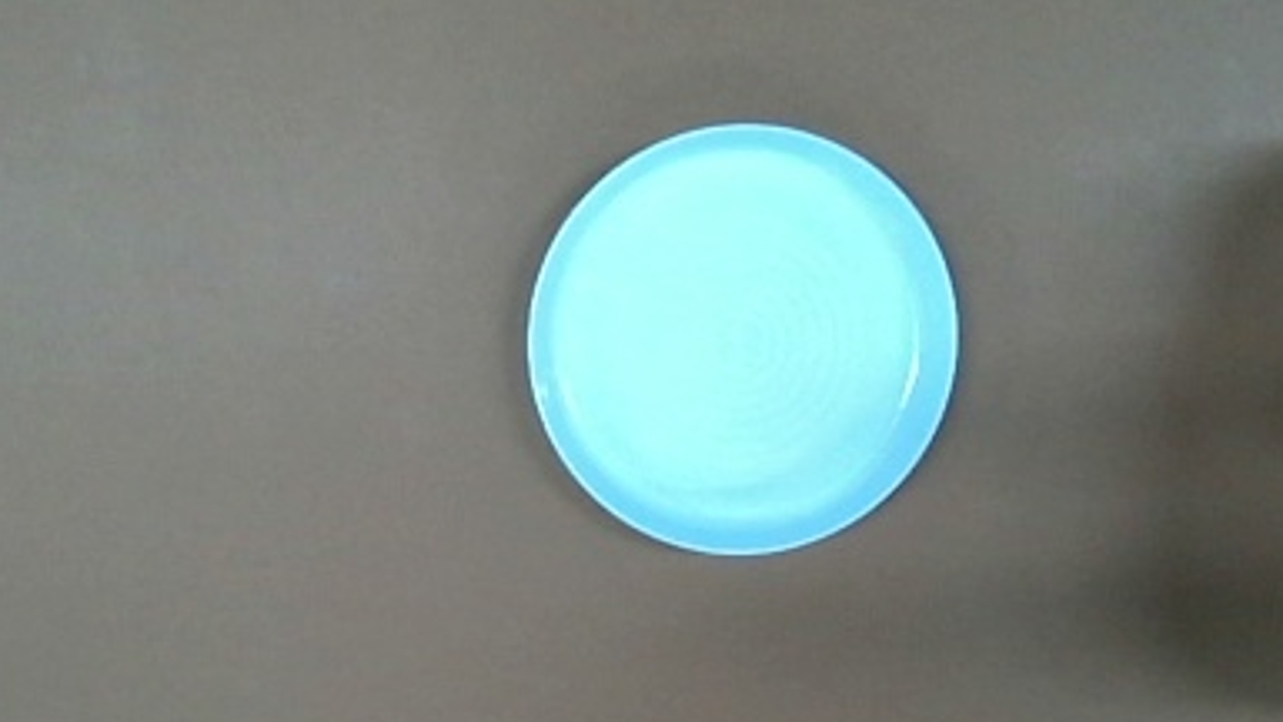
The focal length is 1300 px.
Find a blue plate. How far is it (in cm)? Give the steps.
Position in the image: (746, 302)
Edges: (529, 339), (957, 339)
Size in pixels = 957 - 529 = 428 px
True size ~ 18.7 cm
Distance = focal length * true size / size in pixels = 1300 * 18.7 / 428 = 56.8 cm
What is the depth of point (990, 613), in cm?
59.9
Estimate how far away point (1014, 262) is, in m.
0.573
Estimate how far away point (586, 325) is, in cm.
57.9
